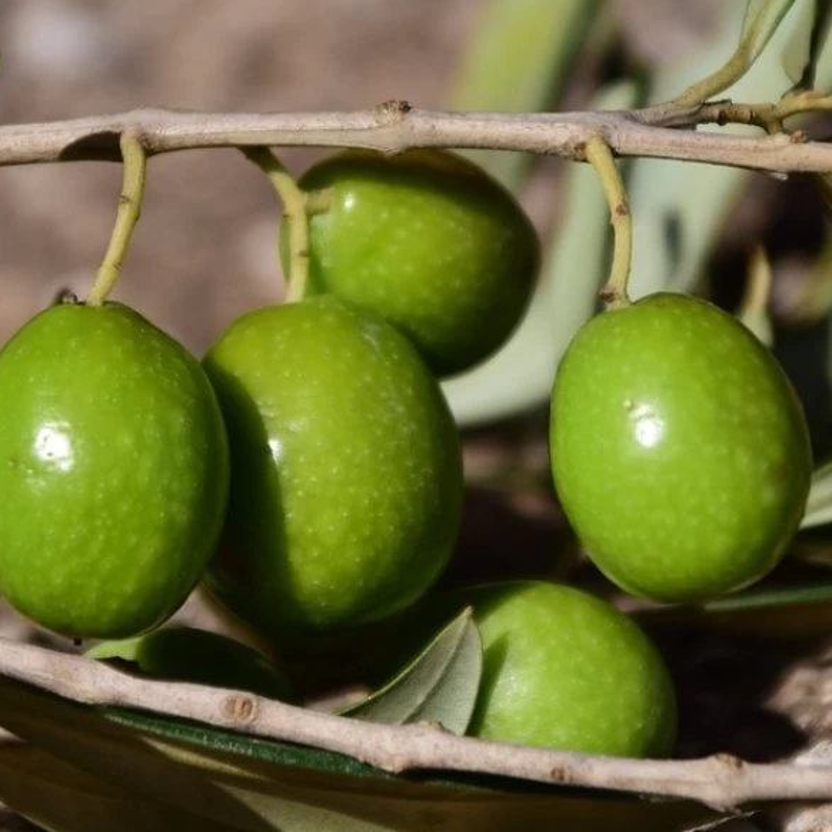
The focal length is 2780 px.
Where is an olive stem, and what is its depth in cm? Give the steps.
Pixel: (123, 218)
Edge pixels: (100, 303), (139, 135)
Apparent size = √((139 - 100)² + (303 - 135)²) = 172 px
Real size ≈ 1.2 cm
Distance from the camera = focal length · real size / apparent size = 2780 · 1.2 / 172 = 19.4 cm
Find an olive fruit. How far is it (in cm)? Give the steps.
Pixel: (92, 471)
Edge pixels: (87, 308), (96, 635)
Apparent size = √((96 - 87)² + (635 - 308)²) = 327 px
Real size ≈ 2.2 cm
Distance from the camera = focal length · real size / apparent size = 2780 · 2.2 / 327 = 18.7 cm
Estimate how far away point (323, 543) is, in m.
0.193
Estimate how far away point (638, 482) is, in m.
0.189
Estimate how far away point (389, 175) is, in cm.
21.4
